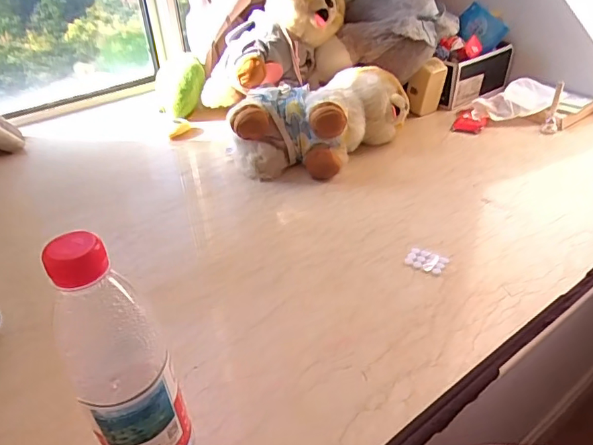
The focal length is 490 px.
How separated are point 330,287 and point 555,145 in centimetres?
48.7

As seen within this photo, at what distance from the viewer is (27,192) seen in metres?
0.722

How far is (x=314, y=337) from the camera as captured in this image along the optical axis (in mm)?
493

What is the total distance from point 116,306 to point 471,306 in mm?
377

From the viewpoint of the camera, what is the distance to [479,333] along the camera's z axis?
483mm

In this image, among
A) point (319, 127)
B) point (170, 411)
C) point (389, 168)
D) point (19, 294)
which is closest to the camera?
point (170, 411)

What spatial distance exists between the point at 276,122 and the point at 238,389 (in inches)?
16.94

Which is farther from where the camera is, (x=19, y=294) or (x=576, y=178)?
(x=576, y=178)

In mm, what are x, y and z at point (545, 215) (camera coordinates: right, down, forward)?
(324, -9, 632)

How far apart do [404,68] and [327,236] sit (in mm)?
369

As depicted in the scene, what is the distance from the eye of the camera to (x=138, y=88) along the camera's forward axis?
1.016 meters

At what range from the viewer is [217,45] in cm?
90.8

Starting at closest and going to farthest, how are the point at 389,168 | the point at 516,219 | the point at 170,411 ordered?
the point at 170,411 → the point at 516,219 → the point at 389,168

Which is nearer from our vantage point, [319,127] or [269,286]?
[269,286]

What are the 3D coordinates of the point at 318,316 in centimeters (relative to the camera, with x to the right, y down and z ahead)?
(2.3, 10.0, 51.7)

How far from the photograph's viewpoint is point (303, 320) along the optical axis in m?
0.514

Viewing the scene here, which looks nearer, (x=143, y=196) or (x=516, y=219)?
(x=516, y=219)

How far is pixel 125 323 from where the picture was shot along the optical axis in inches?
11.04

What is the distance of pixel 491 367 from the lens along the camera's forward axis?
1.470ft

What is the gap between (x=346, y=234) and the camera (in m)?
0.634

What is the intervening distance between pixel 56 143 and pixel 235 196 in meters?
0.389

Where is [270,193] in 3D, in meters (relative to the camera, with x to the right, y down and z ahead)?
(-0.038, -0.043, 0.721)

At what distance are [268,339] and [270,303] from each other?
0.052 m
